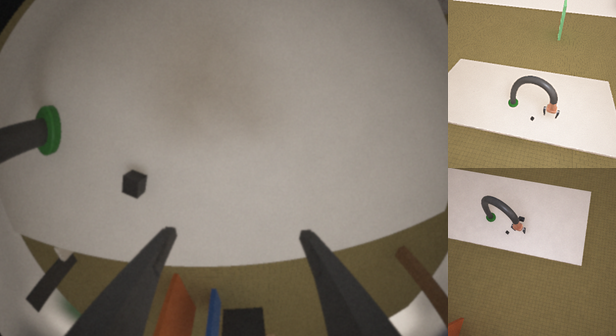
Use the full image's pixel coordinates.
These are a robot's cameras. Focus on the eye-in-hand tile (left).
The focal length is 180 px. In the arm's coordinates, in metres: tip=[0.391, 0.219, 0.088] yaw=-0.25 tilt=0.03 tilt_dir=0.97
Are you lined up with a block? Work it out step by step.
Block: pixel (134, 184)
Going straight down, the gripper lands at: (238, 175)
Offset right in the picture ≈ -0.124 m
Offset up in the picture ≈ -0.004 m
Picture right, in the arm's axes = (cos(yaw), sin(yaw)) = (cos(-0.25), sin(-0.25)) = (0.969, -0.247)
Picture up, in the arm's axes = (-sin(yaw), cos(yaw)) = (0.247, 0.969)
Move = offset right · picture right + offset up · picture up = -0.124 · (0.969, -0.247) + (-0.004) · (0.247, 0.969) = (-0.121, 0.027) m
New position = tip + move = (0.391, 0.219) + (-0.121, 0.027) = (0.270, 0.246) m
Length of the move = √((-0.121)² + 0.027²) = 0.124 m
Lined up (within 0.02 m)? 0.124 ≥ 0.02, so no
